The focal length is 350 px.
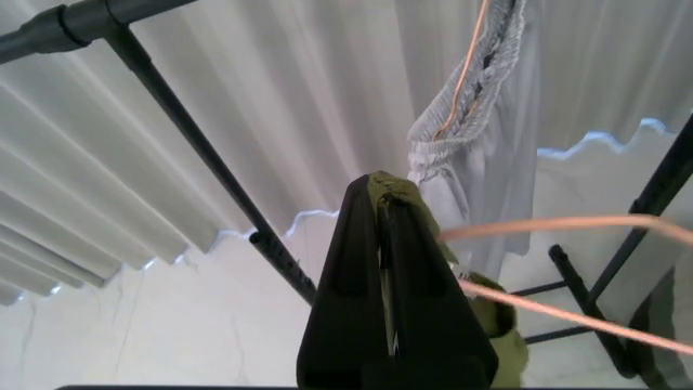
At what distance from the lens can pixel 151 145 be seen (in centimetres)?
114.1

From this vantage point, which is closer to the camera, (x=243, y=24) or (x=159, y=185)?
(x=243, y=24)

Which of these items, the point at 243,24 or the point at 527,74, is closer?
the point at 527,74

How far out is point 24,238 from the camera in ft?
4.360

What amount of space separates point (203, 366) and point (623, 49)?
175.8 centimetres

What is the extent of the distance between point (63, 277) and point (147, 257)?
1.272 feet

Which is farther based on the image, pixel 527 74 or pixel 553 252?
pixel 553 252

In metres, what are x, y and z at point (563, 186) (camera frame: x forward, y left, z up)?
(1.315, -0.836, 0.039)

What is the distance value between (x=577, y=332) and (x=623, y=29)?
2.967ft

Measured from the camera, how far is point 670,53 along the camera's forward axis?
109.0cm

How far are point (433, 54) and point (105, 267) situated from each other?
161.4cm

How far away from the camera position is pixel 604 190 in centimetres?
126.2

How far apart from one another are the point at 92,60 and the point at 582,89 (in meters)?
1.487

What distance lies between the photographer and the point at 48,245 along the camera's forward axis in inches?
53.86

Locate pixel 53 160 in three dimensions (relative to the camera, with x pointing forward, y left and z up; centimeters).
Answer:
(108.8, 90.5, 11.4)

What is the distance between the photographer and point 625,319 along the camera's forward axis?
1004 millimetres

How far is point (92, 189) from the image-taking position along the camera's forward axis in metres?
1.202

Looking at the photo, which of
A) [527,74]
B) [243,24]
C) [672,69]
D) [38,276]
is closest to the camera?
[527,74]

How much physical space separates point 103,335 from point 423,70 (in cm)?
162.1

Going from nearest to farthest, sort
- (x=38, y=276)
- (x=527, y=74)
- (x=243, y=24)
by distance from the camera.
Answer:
1. (x=527, y=74)
2. (x=243, y=24)
3. (x=38, y=276)

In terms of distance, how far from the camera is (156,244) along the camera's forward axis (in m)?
1.464

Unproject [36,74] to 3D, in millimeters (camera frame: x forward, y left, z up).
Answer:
(894, 788, 317)

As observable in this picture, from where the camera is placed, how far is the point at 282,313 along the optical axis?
129.4 cm
